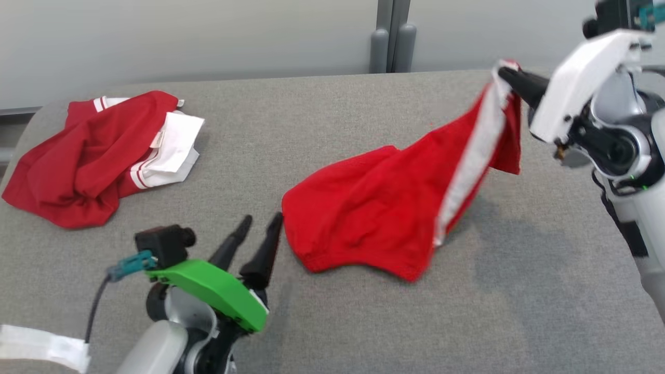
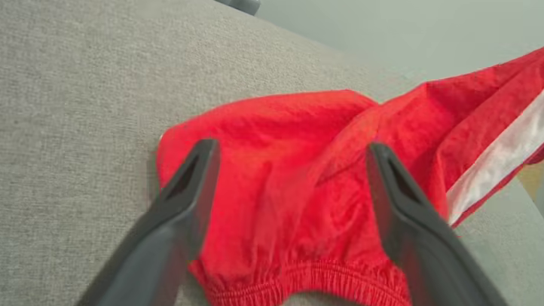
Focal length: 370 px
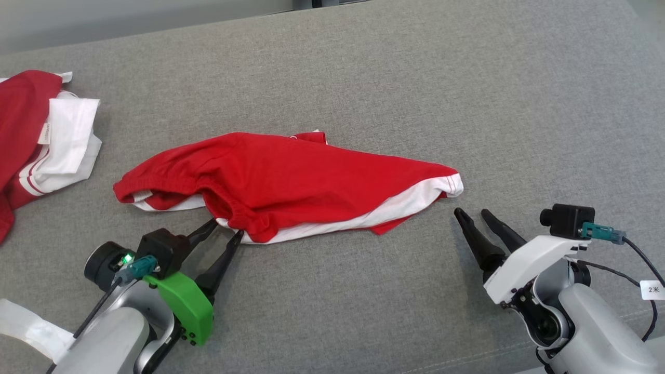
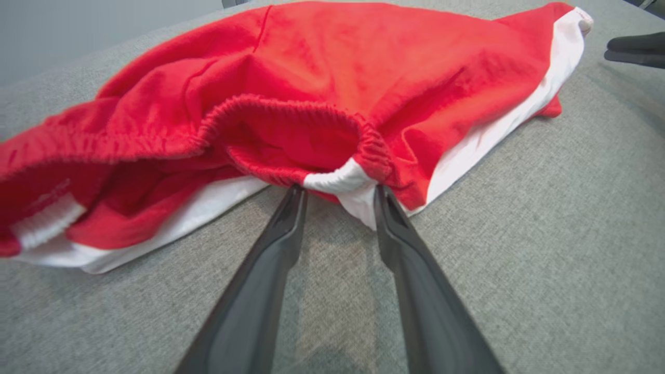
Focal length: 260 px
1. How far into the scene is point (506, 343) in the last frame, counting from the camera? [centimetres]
9.7 centimeters
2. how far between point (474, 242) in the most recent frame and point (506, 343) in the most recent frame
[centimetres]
4.1 centimeters
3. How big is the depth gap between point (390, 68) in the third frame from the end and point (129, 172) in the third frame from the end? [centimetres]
66.3 centimeters
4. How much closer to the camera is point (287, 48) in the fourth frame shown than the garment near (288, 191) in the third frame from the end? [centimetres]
11.5 centimeters
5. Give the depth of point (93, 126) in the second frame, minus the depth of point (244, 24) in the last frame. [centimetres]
8.8 centimeters
